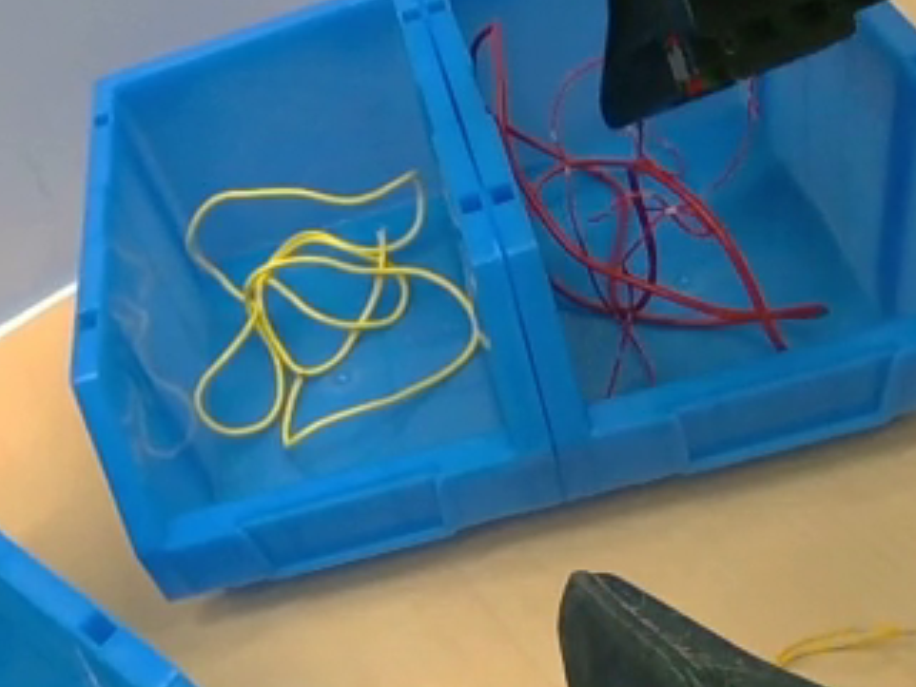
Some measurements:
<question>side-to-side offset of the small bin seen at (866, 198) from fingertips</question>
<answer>21.9 cm to the right, approximately.</answer>
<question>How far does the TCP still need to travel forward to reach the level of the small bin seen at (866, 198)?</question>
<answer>The small bin seen at (866, 198): 25.8 cm.</answer>
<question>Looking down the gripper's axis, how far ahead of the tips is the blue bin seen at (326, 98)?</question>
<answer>37.4 cm forward.</answer>
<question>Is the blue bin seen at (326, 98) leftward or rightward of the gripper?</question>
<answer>Should be right.</answer>
